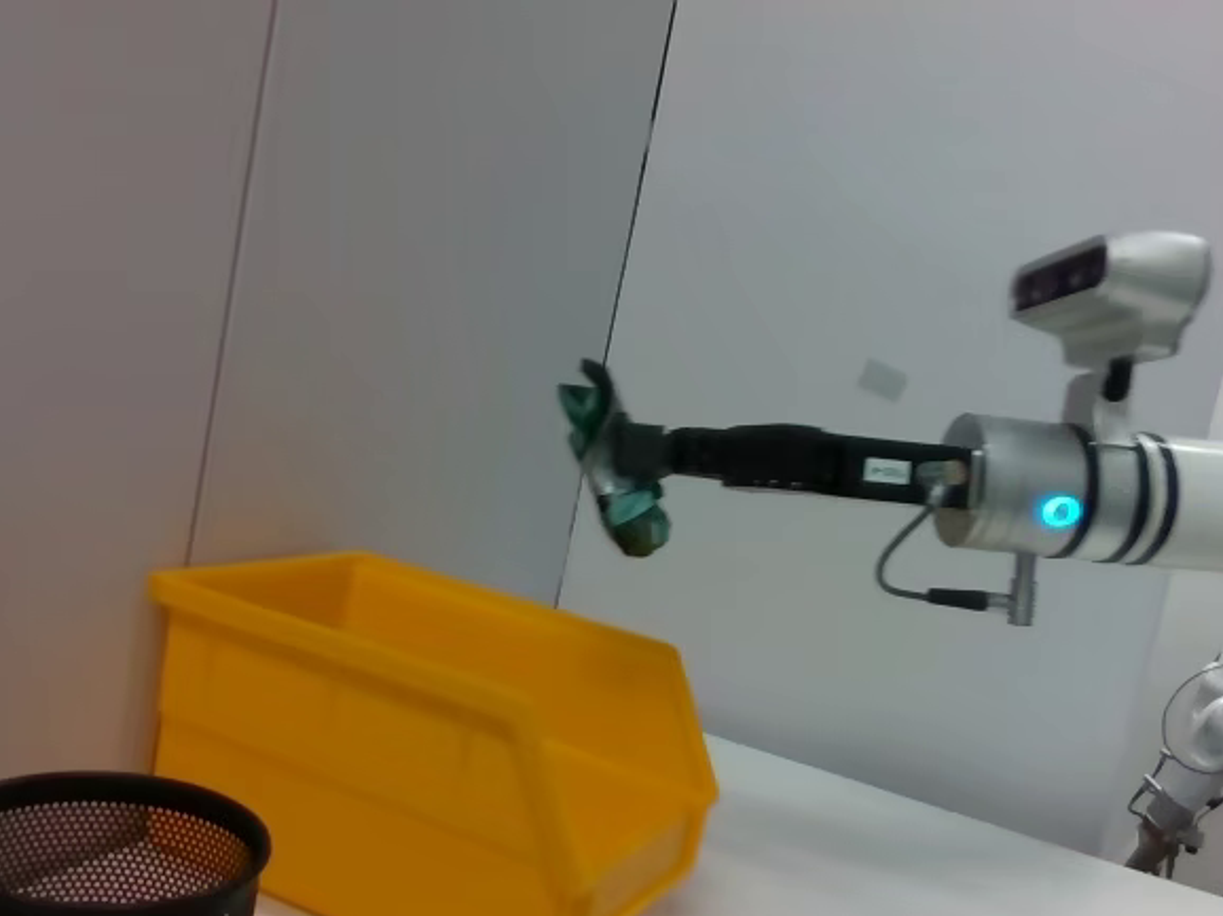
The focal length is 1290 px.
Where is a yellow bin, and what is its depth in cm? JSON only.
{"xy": [426, 730], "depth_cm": 48.5}
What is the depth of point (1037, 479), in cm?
56.9
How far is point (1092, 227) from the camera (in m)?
0.796
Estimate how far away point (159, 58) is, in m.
0.476
